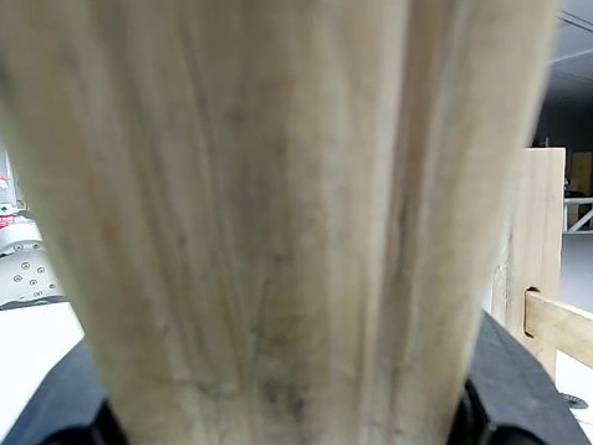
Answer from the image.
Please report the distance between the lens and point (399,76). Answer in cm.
Roughly 4.3 cm from the viewpoint.
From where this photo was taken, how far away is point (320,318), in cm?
Around 5.1 cm.
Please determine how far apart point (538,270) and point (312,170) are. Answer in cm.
Somewhere around 30.4 cm.
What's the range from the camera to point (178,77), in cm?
Estimated at 4.1 cm.
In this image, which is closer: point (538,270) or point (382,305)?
Point (382,305) is closer to the camera.
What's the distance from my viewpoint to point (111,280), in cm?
Depth: 4.8 cm.
